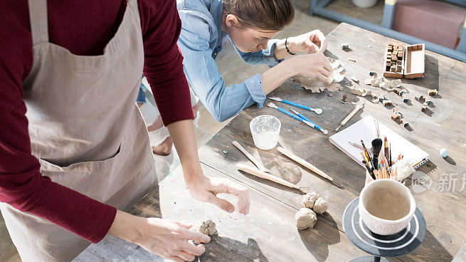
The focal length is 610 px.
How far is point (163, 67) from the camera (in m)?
1.302
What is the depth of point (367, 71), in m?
1.700
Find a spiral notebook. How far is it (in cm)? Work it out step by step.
Location: (369, 135)
Endpoints: (330, 136), (428, 154)
Span in the image = √((428 − 330)² + (154 − 136)²) = 100 px
True span ≈ 24.3 cm
Distance = focal length × true span ÷ span in the image = 610 × 24.3 ÷ 100 = 148.2 cm
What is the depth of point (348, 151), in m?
1.449
